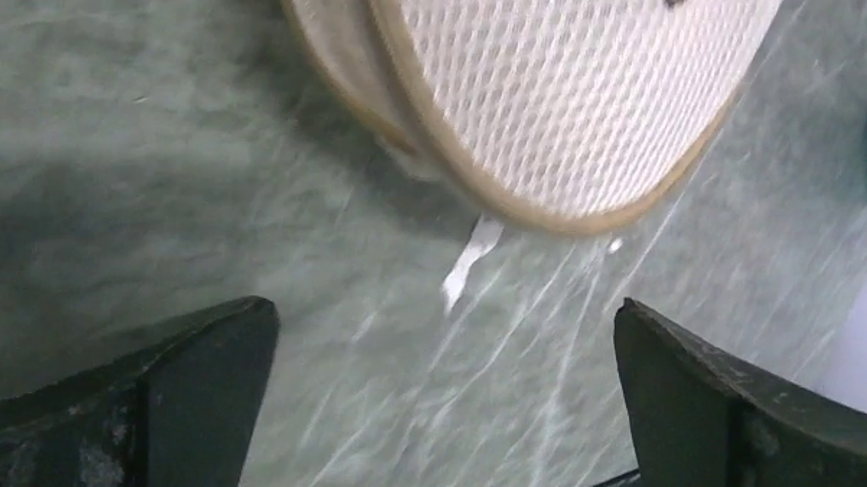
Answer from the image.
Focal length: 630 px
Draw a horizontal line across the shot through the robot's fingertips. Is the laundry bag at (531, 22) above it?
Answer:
Yes.
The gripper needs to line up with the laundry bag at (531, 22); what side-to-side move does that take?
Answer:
Right by 1.9 cm.
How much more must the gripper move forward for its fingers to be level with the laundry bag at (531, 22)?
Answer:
3.4 cm.
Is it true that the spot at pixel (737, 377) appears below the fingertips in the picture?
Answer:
Yes.
